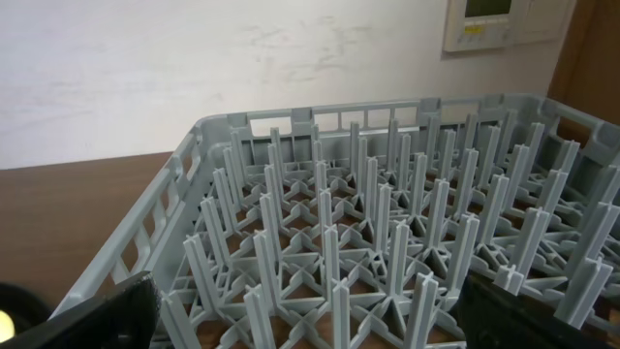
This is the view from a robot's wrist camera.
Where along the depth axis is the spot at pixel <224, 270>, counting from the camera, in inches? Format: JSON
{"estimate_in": 12.3}
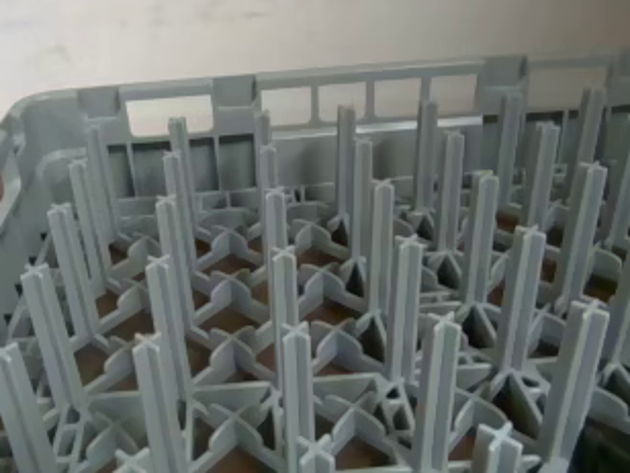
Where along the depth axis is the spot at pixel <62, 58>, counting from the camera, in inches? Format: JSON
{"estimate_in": 22.2}
